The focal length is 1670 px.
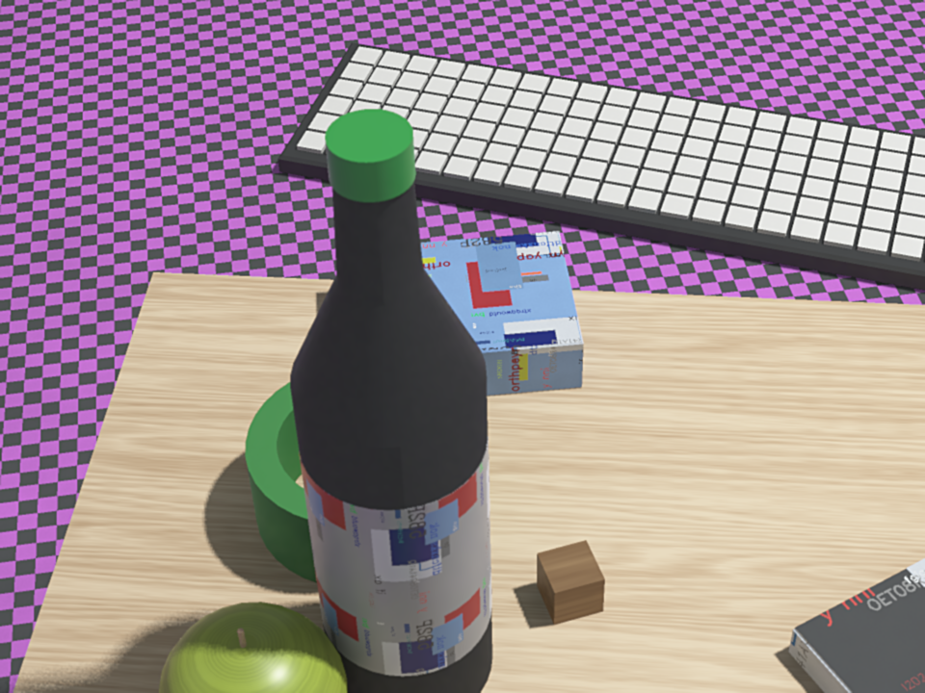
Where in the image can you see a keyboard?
(641,163)

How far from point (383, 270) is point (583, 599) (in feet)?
0.832

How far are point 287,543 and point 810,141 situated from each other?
1.406ft

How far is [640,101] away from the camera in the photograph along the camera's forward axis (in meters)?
1.053

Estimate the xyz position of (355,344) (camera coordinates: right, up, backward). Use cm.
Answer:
(-3.9, 0.1, -60.6)

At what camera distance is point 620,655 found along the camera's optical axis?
2.536 ft

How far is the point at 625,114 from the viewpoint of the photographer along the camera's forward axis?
1044 millimetres

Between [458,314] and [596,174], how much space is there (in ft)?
0.531

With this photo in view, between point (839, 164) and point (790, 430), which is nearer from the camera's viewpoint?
point (790, 430)

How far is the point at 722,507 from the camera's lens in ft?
2.740

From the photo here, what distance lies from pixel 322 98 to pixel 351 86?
0.067ft

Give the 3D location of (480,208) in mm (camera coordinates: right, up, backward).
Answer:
(11, 83, -1005)

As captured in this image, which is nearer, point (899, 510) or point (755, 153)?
point (899, 510)

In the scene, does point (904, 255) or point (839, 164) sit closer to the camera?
point (904, 255)

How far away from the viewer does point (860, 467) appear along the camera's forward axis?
2.795 ft

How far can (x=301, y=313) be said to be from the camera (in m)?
0.945

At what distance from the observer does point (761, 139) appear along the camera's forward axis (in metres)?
1.022

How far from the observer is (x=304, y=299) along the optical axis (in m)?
0.953
